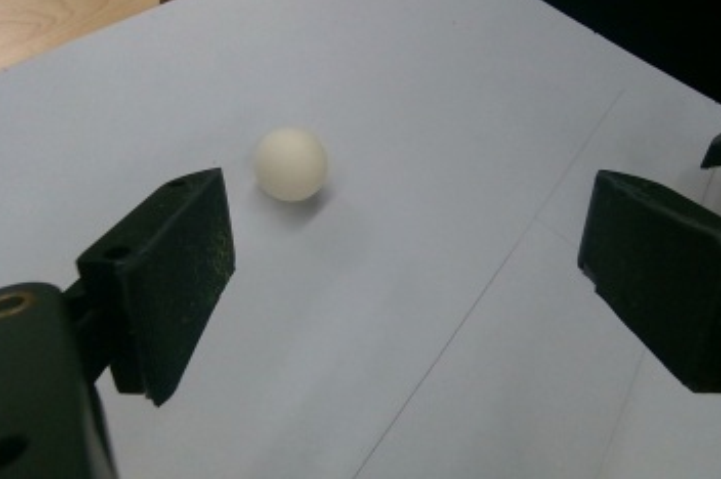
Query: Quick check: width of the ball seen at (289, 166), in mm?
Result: 37 mm, roughly.
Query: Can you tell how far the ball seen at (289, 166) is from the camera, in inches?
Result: Looks like 9.0 in.
